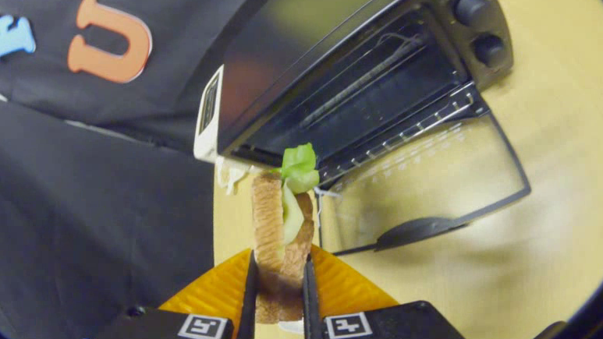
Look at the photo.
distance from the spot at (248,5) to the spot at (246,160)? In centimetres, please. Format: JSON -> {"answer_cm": 45.3}
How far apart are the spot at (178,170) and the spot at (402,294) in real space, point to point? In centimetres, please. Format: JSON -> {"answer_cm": 89.7}
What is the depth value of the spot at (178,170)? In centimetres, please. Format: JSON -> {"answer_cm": 89.7}
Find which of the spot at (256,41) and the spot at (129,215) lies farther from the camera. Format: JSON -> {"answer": "spot at (129,215)"}
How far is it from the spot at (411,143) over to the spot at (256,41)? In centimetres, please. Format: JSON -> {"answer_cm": 24.9}
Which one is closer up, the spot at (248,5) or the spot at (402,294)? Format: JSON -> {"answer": "spot at (402,294)"}
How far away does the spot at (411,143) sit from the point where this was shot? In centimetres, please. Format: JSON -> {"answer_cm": 30.4}
